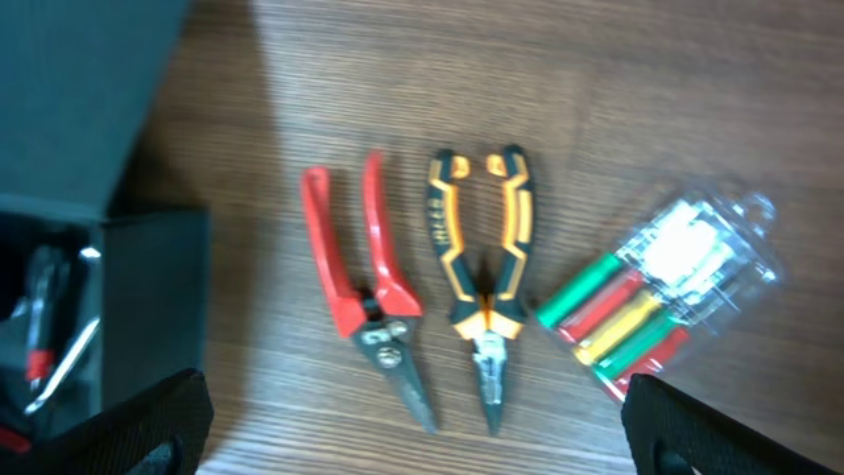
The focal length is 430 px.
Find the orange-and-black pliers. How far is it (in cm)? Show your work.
Location: (376, 316)
Opposite edges: (330, 311), (411, 289)
Apparent span = √((411 - 330)² + (311 - 289)²) = 84 px
Real span ≈ 4.8 cm
Depth = focal length × real span / apparent span = 430 × 4.8 / 84 = 24.6 cm
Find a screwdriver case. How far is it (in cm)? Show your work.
Location: (654, 298)
Opposite edges: (578, 360), (770, 203)
Apparent span = √((770 - 578)² + (360 - 203)²) = 248 px
Real span ≈ 12.7 cm
Depth = focal length × real span / apparent span = 430 × 12.7 / 248 = 22.0 cm
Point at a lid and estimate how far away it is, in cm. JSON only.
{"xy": [86, 48], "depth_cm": 20.3}
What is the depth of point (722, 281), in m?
0.221
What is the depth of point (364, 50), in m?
0.235
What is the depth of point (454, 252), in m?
0.226
